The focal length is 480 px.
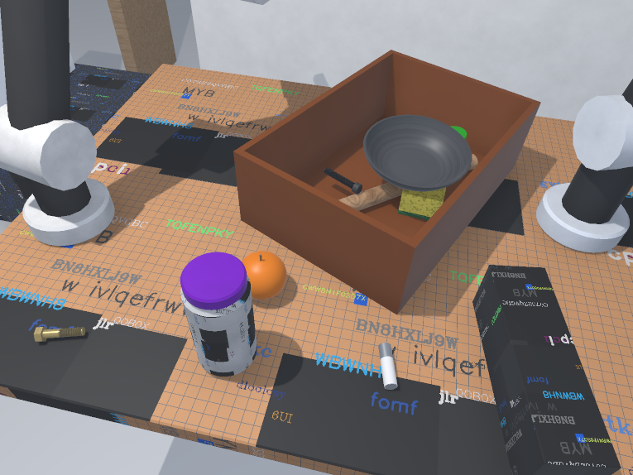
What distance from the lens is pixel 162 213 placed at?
2.260 ft

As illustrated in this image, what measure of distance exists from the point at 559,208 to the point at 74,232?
661mm

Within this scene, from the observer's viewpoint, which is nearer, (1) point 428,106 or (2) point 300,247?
(2) point 300,247

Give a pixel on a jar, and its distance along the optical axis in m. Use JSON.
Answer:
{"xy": [219, 313], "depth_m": 0.431}

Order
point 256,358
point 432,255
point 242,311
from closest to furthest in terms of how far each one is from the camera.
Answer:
1. point 242,311
2. point 256,358
3. point 432,255

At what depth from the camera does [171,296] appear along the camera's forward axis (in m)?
0.588

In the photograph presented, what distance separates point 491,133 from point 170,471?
3.525 feet

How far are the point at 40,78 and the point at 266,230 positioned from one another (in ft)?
1.035

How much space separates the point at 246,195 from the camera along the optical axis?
63.9cm

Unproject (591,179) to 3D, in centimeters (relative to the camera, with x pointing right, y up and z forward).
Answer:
(35.6, 7.5, 62.1)

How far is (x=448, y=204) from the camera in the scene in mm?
543

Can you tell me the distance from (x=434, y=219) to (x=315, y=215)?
13.8 centimetres

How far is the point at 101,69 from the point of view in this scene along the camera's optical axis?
70.11 inches

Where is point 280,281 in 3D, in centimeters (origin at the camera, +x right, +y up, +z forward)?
(-4.3, -5.2, 56.3)

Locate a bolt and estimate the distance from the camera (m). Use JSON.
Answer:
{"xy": [354, 186], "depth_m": 0.683}

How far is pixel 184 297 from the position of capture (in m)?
0.435

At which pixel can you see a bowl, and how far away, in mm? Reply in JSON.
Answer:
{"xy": [417, 152], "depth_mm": 726}

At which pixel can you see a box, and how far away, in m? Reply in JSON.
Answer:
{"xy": [539, 384], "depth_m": 0.444}

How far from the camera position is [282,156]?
2.227 feet

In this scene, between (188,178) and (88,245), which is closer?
(88,245)

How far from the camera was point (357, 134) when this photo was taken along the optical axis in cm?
83.9
